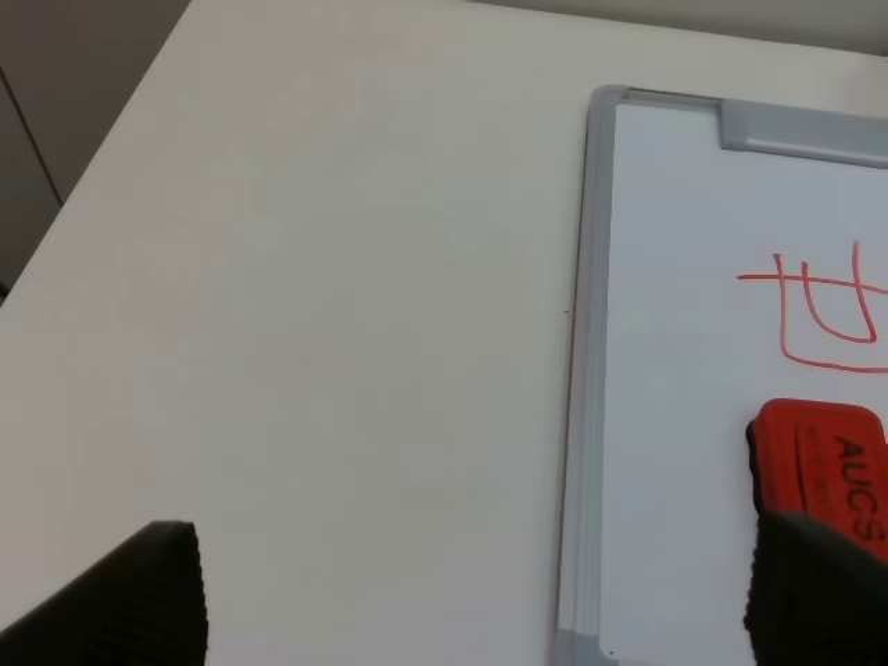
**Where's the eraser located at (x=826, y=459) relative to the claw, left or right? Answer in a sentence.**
From the hand's current position, the eraser located at (x=826, y=459) is to the right.

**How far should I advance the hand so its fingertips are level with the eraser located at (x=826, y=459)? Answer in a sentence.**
The forward offset of the eraser located at (x=826, y=459) from the gripper's fingertips along the gripper's axis is 22.5 cm.

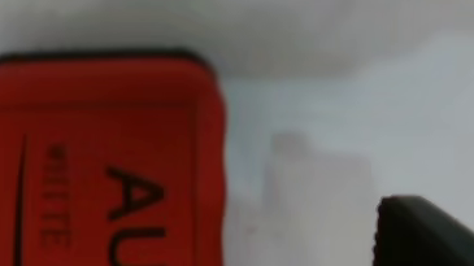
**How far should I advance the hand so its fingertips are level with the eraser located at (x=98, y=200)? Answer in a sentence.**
The forward offset of the eraser located at (x=98, y=200) from the gripper's fingertips along the gripper's axis is 2.9 cm.

